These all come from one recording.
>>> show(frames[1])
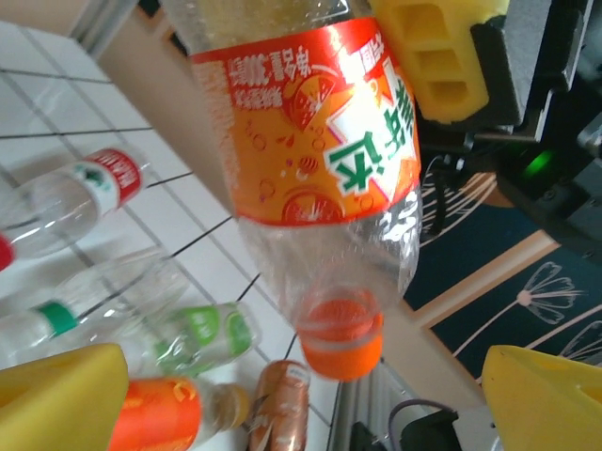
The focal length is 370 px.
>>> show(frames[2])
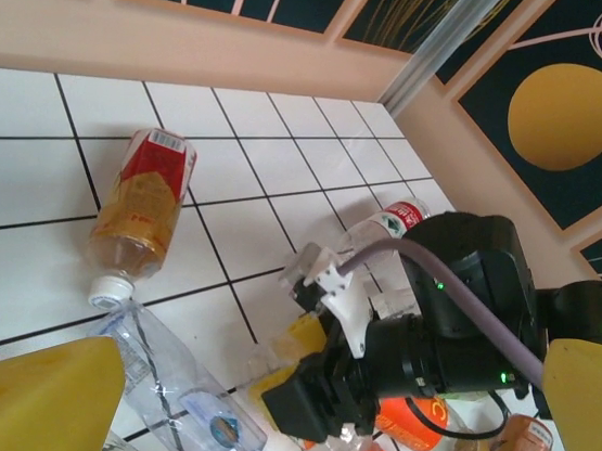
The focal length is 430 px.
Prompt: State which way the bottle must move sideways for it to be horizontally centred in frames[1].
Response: right

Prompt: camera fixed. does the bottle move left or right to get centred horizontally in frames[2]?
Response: right

